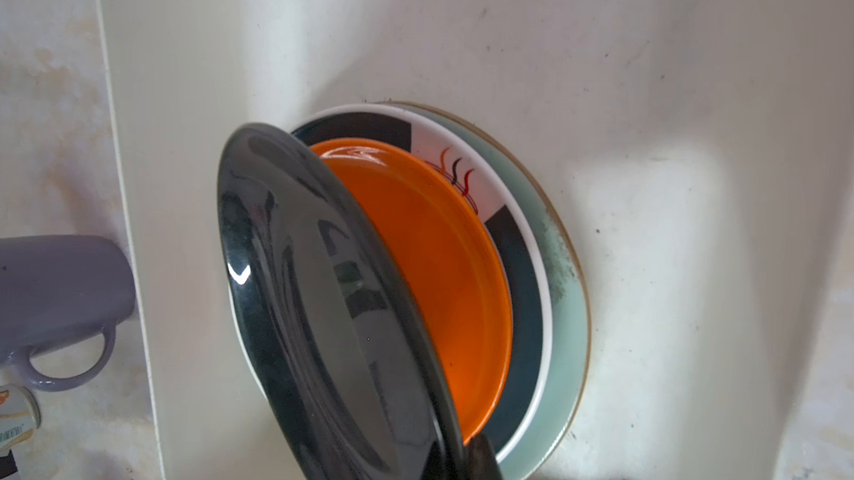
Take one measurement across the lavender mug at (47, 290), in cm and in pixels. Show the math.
Actual size ≈ 10.9 cm
Edge pixels: (47, 235), (47, 390)
Apparent size = 390 - 235 = 155 px
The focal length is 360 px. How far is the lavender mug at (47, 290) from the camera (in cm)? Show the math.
Depth = focal length × actual size / apparent size = 360 × 10.9 / 155 = 25.3 cm
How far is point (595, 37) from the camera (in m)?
0.152
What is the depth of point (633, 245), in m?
0.159
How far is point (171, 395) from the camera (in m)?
0.190
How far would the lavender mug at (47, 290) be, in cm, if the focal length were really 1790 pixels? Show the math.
Depth = focal length × actual size / apparent size = 1790 × 10.9 / 155 = 125.9 cm
